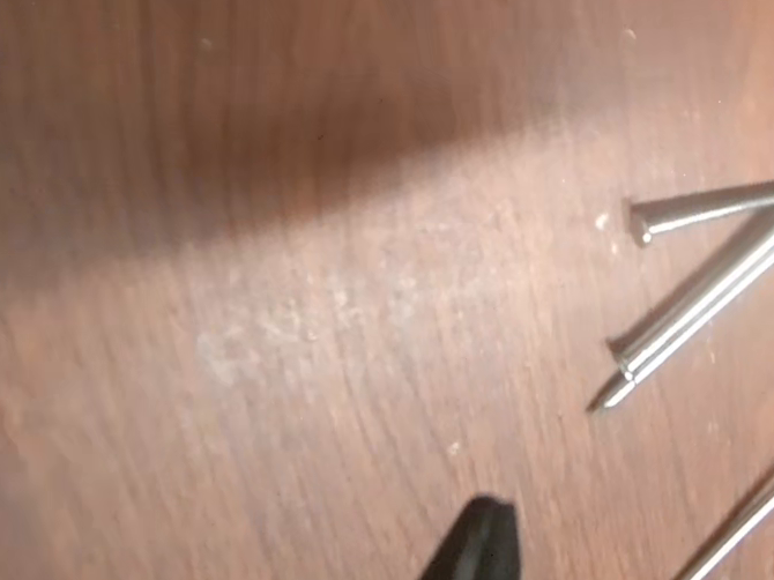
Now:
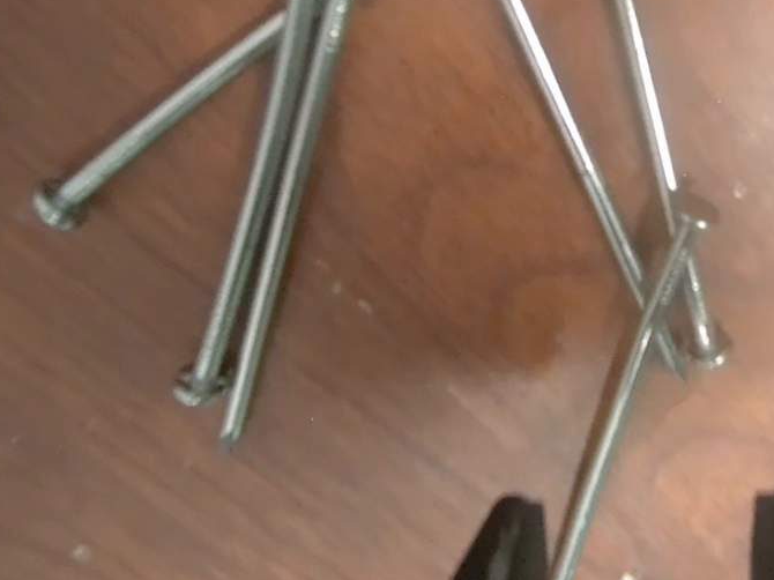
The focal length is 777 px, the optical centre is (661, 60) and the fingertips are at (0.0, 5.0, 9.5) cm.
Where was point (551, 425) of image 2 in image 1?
[745, 471]
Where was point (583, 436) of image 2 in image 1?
[752, 483]
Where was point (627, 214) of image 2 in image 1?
out of view
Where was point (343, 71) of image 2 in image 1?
out of view
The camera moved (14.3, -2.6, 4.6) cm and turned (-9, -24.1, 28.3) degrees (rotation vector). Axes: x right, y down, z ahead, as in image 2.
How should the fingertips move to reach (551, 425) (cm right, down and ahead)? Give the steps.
Match in image 1: (745, 471)
Lens distortion: small
With the camera's turn undone = (745, 471) rotated by (9, 24.1, -28.3) degrees = (1277, 209)
Parallax in x = 1277 − 551 = 726 px
Pixels from centre = 1277 − 661 = 616 px
Depth = (focal length × move right − pixels from centre × move ahead) / parallax = (777 × 14.3 − 616 × 4.6) / 726 = (11111.1 − 2833.6) / 726 = 8277.5 / 726 = 11.4 cm
Right of the camera ≈ -1.6 cm
Down from the camera ≈ 5.0 cm
Offset = (right, down, depth) − fingertips = (-1.6, 5.0, 11.4) − (0.0, 5.0, 9.5) = (-1.6, 0.0, 1.9) cm
Between the fingers? no
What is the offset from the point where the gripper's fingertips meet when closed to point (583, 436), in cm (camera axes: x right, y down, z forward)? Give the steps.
Match in image 1: (752, 483)
Lens distortion: small
With the camera's turn undone = (752, 483) rotated by (9, 24.1, -28.3) degrees = (1292, 218)
Parallax in x = 1292 − 583 = 709 px
Pixels from centre = 1292 − 661 = 631 px
Depth = (focal length × move right − pixels from centre × move ahead) / parallax = (777 × 14.3 − 631 × 4.6) / 709 = (11111.1 − 2902.6) / 709 = 8208.5 / 709 = 11.6 cm
Right of the camera ≈ -1.2 cm
Down from the camera ≈ 5.3 cm
Offset = (right, down, depth) − fingertips = (-1.2, 5.3, 11.6) − (0.0, 5.0, 9.5) = (-1.2, 0.3, 2.1) cm
Between the fingers? no
